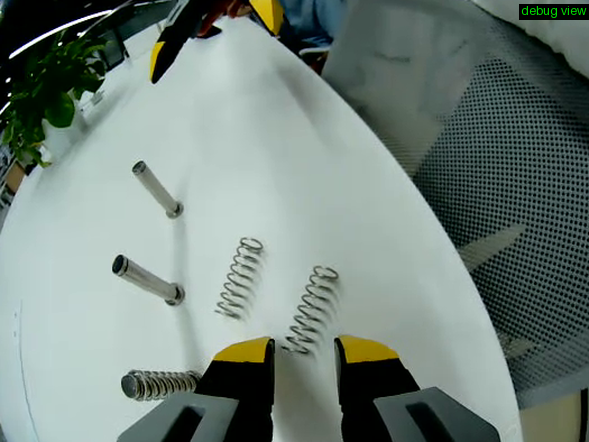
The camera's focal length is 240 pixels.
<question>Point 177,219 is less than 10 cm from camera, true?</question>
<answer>No</answer>
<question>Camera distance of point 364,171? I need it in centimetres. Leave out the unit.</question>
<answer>18.3</answer>
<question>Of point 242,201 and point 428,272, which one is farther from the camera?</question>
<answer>point 242,201</answer>
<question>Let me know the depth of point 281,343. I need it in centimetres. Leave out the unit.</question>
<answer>12.5</answer>
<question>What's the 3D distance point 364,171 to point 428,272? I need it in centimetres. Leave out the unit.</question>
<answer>9.3</answer>
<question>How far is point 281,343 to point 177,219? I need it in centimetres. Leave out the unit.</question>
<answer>13.1</answer>
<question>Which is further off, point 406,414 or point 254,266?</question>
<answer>point 254,266</answer>
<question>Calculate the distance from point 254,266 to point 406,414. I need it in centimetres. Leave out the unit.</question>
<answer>12.5</answer>
